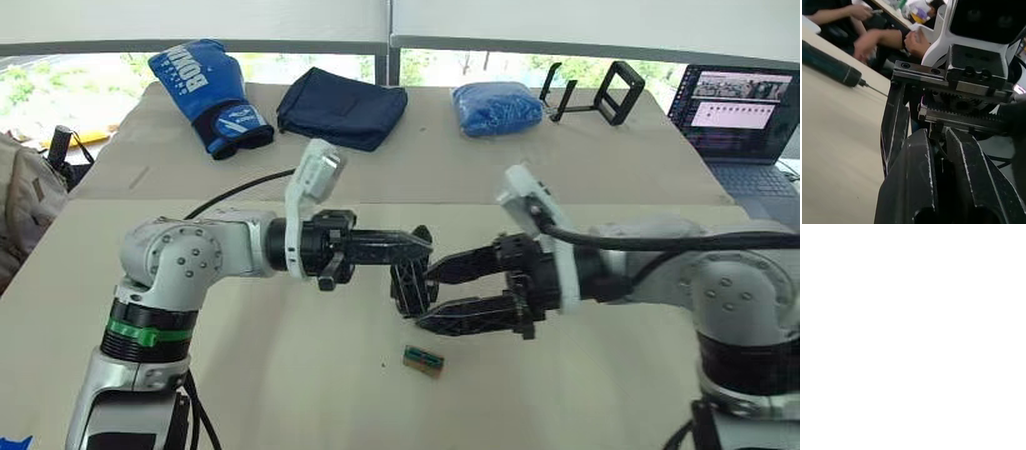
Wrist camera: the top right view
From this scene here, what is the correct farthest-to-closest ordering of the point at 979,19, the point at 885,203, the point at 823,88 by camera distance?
1. the point at 823,88
2. the point at 979,19
3. the point at 885,203

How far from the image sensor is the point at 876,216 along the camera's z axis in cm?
6.0

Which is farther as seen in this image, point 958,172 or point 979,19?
point 979,19

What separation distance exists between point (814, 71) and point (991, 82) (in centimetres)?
43.0

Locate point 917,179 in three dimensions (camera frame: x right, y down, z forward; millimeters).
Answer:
(1, 17, 62)

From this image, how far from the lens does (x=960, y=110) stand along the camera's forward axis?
0.148m

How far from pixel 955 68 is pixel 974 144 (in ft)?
0.212

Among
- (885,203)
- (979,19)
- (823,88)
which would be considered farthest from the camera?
(823,88)

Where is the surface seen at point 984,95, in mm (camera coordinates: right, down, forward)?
(40, -10, 140)

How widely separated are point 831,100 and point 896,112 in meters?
0.342

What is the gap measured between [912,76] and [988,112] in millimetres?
52

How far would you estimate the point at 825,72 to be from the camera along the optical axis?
1.644 feet

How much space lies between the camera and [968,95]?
0.141 m

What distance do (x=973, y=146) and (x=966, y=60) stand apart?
7.2cm

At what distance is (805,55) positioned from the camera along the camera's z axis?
47.7cm

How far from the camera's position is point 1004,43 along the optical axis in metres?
0.137

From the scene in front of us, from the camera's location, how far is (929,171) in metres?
0.064

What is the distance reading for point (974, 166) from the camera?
0.218ft

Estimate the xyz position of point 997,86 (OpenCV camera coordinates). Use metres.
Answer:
(0.046, -0.014, 0.135)

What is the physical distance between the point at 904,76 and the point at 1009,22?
6.2 centimetres

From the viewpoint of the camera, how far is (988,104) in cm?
14.6

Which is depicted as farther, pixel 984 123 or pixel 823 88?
pixel 823 88

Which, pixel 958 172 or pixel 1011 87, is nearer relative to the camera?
pixel 958 172
